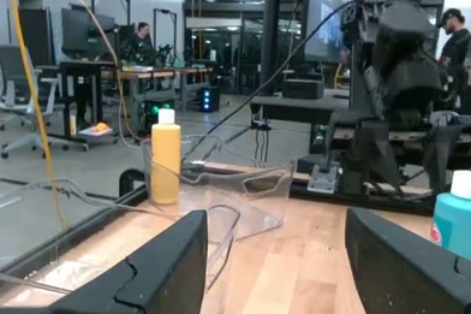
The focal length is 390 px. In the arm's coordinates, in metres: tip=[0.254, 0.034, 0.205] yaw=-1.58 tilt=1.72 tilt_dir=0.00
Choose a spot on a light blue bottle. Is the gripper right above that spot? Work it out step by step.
Light blue bottle: at (463, 209)
Where the gripper would land: below the image
Gap right in the image ≈ 0.208 m
Gap up in the image ≈ 0.248 m
Image right, in the arm's axes = (cos(yaw), sin(yaw)) = (cos(-1.58), sin(-1.58)) = (-0.009, -1.000)
Image up, in the arm's axes = (-sin(yaw), cos(yaw)) = (1.000, -0.009)
Move = gap right × image right + gap up × image up = 0.208 × (-0.009, -1.000) + 0.248 × (1.000, -0.009) = (0.246, -0.210) m
Target = tip + move = (0.254, 0.034) + (0.246, -0.210) = (0.500, -0.176) m
Distance to move = √(0.246² + (-0.210)²) = 0.323 m
Lined up (within 0.02 m)? 0.323 ≥ 0.02, so no
